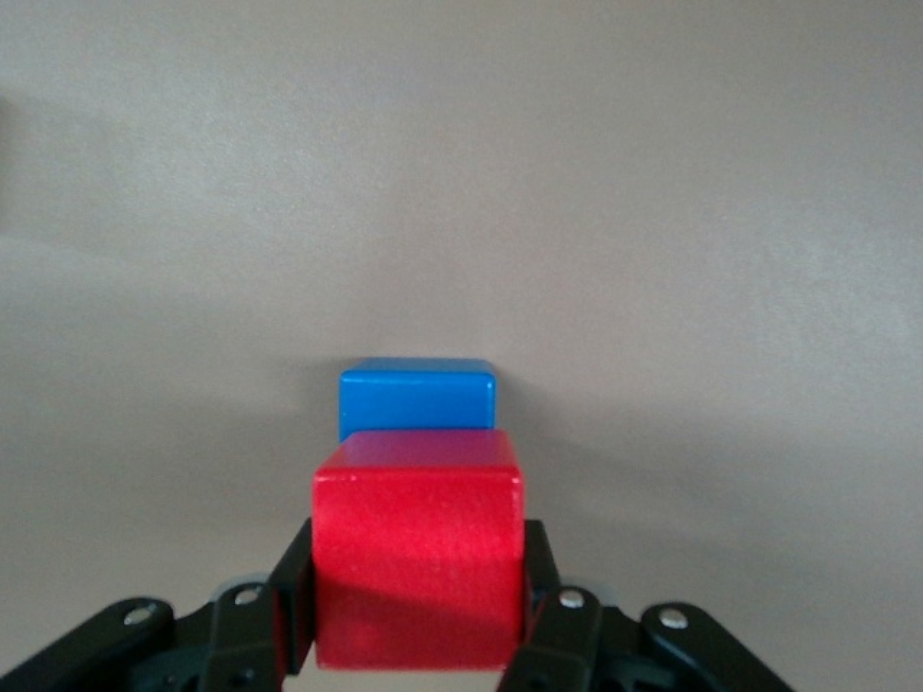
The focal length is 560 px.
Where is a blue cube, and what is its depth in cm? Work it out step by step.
Position in the image: (417, 397)
Edge pixels: (339, 401), (497, 388)
Apparent span = sqrt((497 - 339)^2 + (401 - 388)^2) = 159 px
Actual span: about 5.1 cm
Distance from the camera = focal length * actual span / apparent span = 560 * 5.1 / 159 = 18.0 cm
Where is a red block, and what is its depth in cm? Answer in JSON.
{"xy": [417, 549], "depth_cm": 13.4}
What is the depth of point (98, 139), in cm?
21.3
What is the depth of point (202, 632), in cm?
11.1
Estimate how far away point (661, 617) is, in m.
0.107
